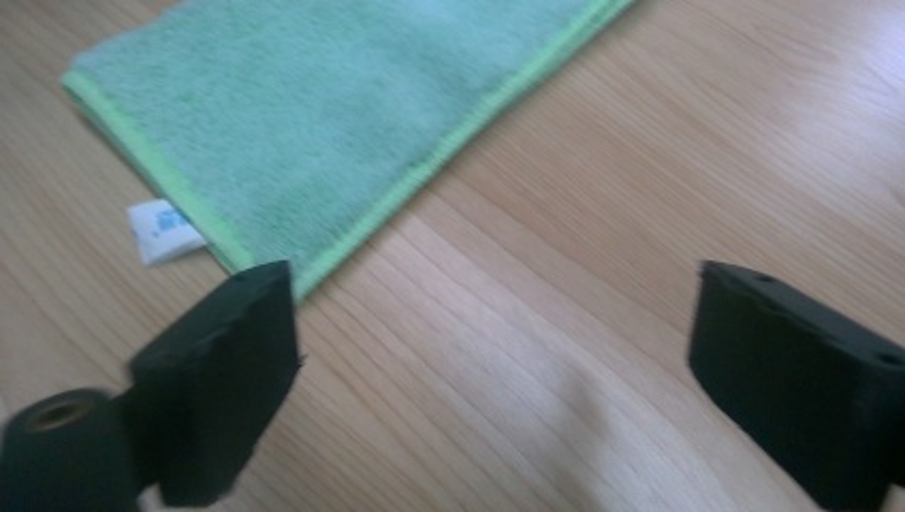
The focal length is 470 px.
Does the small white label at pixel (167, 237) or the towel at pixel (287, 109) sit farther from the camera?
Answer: towel
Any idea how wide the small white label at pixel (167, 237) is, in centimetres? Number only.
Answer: 1.7
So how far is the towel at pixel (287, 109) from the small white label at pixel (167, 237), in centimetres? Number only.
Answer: 6.1
